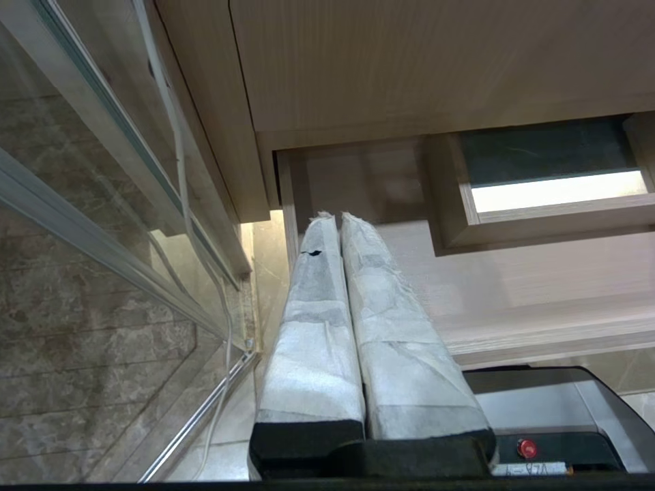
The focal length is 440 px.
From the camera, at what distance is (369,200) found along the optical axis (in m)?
0.78

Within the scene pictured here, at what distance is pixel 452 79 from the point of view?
51.2cm

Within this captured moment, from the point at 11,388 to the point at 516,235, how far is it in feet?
3.35

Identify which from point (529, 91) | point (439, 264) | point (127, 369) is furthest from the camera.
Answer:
point (127, 369)

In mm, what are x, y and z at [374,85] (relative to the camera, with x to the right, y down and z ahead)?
(52, -180, 499)

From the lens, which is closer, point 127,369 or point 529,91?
point 529,91

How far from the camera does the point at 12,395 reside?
84.6 cm

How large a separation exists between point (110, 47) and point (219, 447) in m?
0.79

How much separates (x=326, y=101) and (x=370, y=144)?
0.30m

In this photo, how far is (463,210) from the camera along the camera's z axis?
0.67 metres

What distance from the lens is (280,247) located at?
1005 mm

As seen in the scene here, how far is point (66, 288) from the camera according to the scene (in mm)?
926

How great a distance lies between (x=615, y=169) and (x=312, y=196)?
1.921ft

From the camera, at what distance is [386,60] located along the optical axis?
46.4 cm

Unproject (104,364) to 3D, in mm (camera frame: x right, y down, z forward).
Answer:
(-466, 249, 878)

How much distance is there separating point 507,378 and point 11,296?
3.320ft

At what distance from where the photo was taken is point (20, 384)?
33.65 inches

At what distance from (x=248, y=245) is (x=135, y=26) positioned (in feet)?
1.98

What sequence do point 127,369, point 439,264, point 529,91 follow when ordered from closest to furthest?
point 529,91, point 439,264, point 127,369

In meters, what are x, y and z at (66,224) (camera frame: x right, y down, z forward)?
(-0.141, -0.012, 0.226)

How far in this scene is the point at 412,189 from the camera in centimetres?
79.4

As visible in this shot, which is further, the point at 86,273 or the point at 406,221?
the point at 86,273
